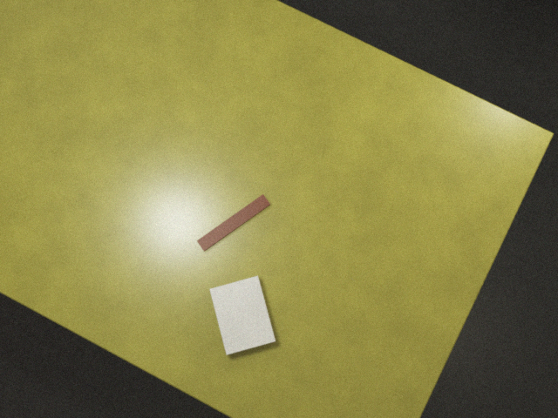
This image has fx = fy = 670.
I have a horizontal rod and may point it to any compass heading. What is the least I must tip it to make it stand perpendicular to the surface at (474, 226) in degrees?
90
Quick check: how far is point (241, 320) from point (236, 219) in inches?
6.6
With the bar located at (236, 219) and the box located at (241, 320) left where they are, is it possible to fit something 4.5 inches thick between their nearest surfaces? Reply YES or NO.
NO
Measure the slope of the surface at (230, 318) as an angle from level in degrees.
0
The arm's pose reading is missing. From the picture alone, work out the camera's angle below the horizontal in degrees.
81
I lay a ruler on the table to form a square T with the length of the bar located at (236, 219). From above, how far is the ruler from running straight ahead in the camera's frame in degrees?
36
